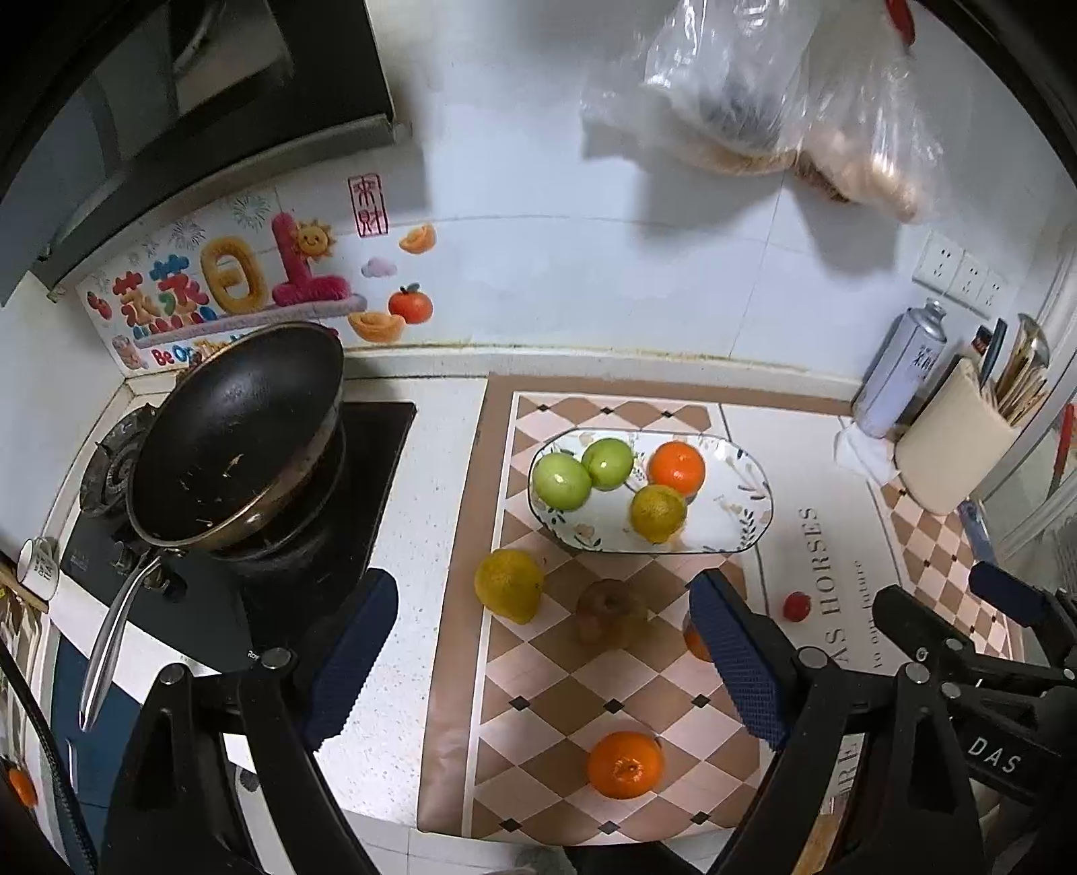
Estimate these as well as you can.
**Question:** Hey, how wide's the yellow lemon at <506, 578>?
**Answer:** The yellow lemon at <506, 578>: about 0.059 m.

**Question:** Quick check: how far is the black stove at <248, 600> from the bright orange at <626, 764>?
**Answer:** Estimated: 0.415 m.

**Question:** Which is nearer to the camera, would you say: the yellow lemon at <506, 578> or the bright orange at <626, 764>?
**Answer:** It's the bright orange.

